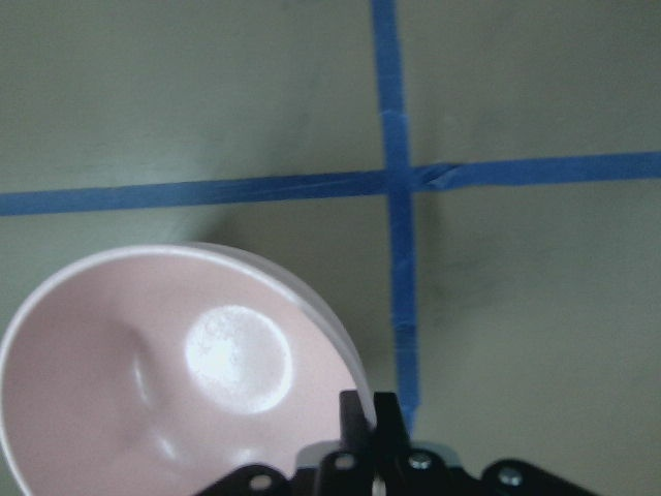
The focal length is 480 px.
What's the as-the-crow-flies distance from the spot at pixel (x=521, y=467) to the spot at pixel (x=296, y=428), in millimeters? 105 mm
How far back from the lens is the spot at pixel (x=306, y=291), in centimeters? I'd say 17.4 cm.
